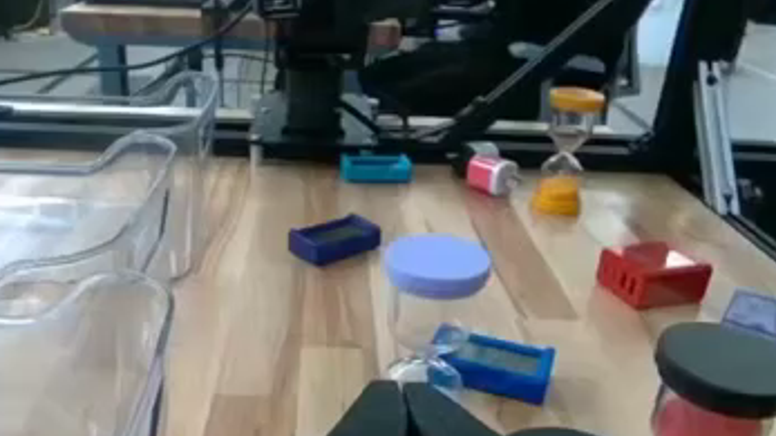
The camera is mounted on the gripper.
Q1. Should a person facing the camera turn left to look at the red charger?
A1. yes

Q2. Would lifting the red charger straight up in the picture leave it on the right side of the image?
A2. yes

